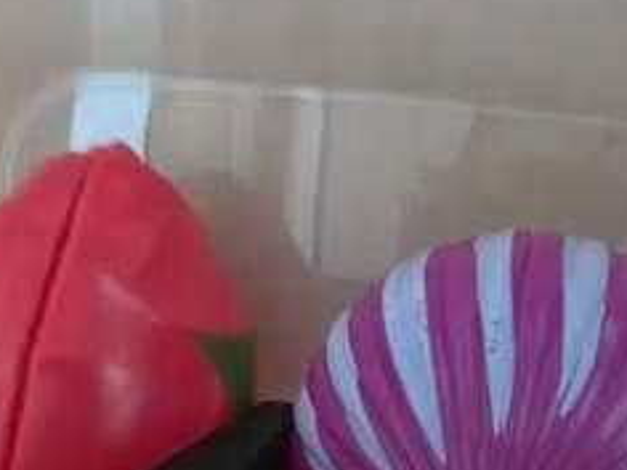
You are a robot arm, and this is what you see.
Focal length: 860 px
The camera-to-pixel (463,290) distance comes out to 92 millimeters.
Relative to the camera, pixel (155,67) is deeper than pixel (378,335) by 47 millimeters.
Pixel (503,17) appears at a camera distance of 129 millimeters.
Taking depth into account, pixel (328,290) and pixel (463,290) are 46 millimeters apart.
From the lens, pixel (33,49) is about 145 millimeters away.
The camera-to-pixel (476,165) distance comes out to 130 millimeters.
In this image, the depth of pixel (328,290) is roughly 136 millimeters.
